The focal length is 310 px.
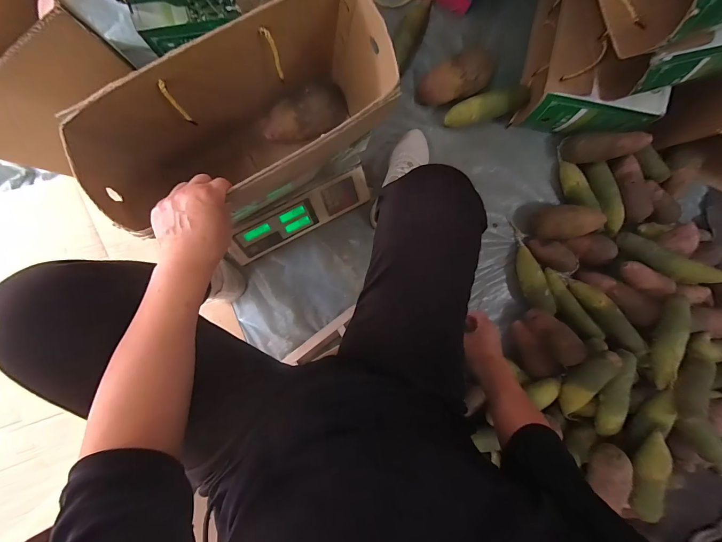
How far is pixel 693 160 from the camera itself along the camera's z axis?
2.479ft

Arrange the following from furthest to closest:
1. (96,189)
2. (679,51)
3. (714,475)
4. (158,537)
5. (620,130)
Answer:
(714,475), (620,130), (679,51), (96,189), (158,537)

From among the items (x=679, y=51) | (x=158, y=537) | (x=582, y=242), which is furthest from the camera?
(x=582, y=242)

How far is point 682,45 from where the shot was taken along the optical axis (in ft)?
1.579

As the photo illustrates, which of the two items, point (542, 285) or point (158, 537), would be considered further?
point (542, 285)

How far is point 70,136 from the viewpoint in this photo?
32.6cm

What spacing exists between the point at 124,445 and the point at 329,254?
0.529 metres

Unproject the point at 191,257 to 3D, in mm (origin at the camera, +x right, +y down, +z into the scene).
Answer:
(-169, -14, 305)

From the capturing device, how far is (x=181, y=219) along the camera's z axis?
0.319 metres

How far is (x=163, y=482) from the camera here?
0.248 meters

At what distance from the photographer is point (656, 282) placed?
0.720m

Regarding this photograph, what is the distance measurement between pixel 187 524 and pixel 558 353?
0.778 m

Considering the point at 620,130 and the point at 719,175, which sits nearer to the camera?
the point at 620,130

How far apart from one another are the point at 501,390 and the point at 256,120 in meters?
0.620

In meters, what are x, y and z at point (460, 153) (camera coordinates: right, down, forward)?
(0.268, -0.316, 0.825)

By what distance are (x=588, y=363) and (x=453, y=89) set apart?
68.3cm

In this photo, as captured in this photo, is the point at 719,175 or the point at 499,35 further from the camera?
the point at 719,175

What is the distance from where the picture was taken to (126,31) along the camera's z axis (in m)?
0.650

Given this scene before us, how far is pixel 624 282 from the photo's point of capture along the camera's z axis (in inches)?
30.33

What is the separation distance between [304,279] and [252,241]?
14.8cm

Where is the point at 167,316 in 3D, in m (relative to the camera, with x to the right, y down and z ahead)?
(-0.181, 0.042, 0.287)

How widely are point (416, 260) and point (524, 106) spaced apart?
0.640 metres

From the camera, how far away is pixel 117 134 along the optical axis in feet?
1.249
